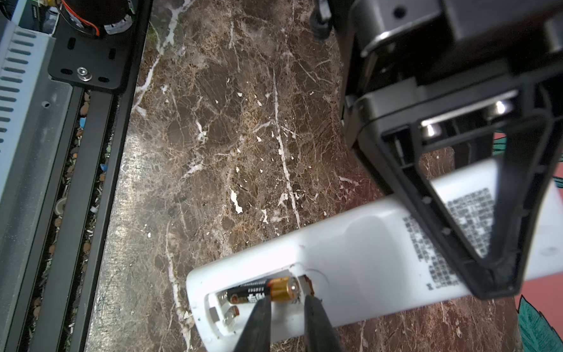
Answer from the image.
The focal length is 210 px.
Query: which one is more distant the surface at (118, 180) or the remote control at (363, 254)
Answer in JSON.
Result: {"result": "surface at (118, 180)"}
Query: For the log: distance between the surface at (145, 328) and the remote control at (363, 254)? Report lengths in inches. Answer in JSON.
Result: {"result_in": 10.0}
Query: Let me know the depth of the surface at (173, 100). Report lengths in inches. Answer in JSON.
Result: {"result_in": 11.7}
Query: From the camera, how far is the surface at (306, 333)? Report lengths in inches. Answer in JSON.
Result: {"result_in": 2.8}
